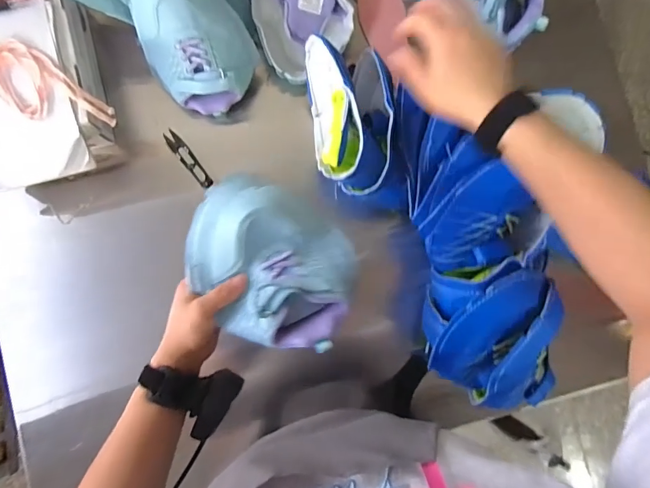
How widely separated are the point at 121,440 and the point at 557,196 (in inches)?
17.57

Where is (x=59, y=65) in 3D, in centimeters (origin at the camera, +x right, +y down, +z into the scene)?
(-33.1, -22.4, 51.0)

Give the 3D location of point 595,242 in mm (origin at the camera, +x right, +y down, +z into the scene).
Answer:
(216, -1, 326)

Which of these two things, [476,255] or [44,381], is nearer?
[476,255]

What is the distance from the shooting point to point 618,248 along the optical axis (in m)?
0.31

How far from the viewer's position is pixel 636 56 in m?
1.52

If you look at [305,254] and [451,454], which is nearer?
[451,454]

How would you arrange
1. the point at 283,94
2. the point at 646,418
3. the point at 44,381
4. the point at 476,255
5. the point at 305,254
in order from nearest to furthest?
the point at 646,418 < the point at 305,254 < the point at 476,255 < the point at 283,94 < the point at 44,381

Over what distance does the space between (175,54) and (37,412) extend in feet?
4.97

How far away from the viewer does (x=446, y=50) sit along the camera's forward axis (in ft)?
1.13

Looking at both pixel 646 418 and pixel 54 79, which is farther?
pixel 54 79

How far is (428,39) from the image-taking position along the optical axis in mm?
351

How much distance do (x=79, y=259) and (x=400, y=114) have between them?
1437mm

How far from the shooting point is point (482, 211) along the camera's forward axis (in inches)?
19.18

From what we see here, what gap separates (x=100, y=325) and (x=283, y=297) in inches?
59.17

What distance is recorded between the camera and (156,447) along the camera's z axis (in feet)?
1.29

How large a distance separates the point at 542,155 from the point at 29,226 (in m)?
1.48

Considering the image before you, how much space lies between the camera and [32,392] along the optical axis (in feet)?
4.80

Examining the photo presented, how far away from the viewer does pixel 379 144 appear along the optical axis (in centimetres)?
51.6

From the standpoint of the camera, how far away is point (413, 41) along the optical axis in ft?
1.22

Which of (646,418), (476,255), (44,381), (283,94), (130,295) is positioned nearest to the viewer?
(646,418)

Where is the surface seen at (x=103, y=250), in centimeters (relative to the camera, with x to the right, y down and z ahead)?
(-85.2, 2.6, 156.6)

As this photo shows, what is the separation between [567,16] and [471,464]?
73.8 cm
